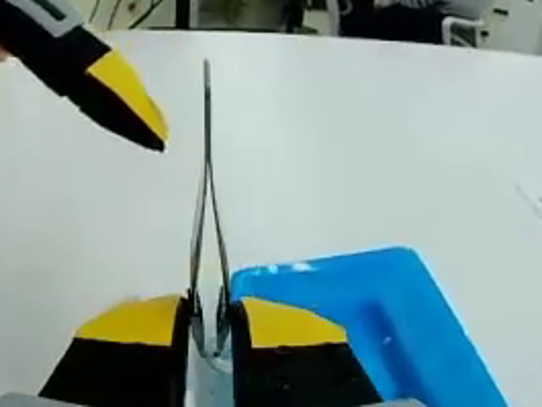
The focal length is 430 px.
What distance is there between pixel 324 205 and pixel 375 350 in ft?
0.492

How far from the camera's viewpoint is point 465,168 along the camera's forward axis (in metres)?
0.461

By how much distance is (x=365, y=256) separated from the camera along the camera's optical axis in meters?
0.265

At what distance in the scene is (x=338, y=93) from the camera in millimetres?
564

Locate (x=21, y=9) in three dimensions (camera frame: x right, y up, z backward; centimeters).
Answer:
(-11.5, 8.5, -15.9)

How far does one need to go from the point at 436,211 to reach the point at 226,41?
0.443 metres

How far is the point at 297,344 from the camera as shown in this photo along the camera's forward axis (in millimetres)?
94

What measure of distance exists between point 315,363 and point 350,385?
0.036 feet

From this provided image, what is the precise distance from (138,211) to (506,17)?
3364mm

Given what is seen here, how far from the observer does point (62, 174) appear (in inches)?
13.79

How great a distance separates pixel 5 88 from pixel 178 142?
24.3 cm

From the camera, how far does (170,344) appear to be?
8.8cm

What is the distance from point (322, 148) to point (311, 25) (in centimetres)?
218.9

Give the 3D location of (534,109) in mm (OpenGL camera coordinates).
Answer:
(460, 132, -636)

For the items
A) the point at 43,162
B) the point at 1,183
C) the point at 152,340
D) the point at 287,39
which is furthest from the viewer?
the point at 287,39

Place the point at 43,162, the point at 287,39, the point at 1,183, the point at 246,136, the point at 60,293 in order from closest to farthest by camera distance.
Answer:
the point at 60,293 → the point at 1,183 → the point at 43,162 → the point at 246,136 → the point at 287,39

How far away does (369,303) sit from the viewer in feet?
0.955

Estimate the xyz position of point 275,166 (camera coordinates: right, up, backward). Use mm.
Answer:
(4, 35, -416)

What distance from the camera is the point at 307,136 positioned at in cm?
46.6

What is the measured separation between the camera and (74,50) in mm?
168

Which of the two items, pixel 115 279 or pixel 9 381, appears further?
pixel 115 279

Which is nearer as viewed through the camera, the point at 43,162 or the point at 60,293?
the point at 60,293

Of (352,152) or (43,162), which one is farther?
(352,152)
